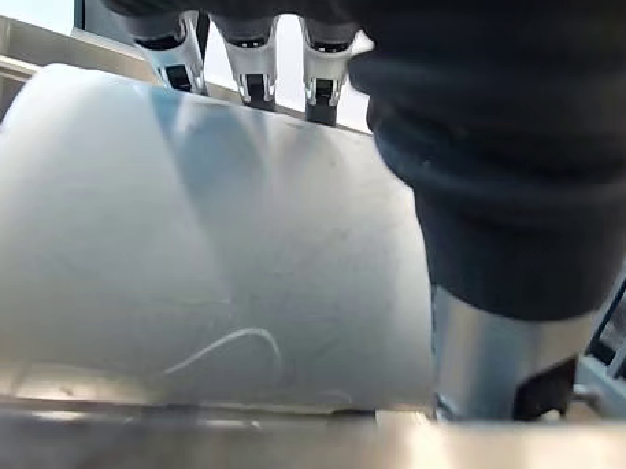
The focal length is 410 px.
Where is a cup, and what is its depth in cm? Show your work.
Location: (174, 244)
Opposite edges: (190, 403), (217, 100)
Size in the image = √((217 - 190)² + (403 - 100)²) = 304 px
Actual size ≈ 7.2 cm
Distance from the camera = focal length × actual size / size in the image = 410 × 7.2 / 304 = 9.7 cm
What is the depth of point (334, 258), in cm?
10.4
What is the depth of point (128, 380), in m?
0.093
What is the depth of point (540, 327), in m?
0.064
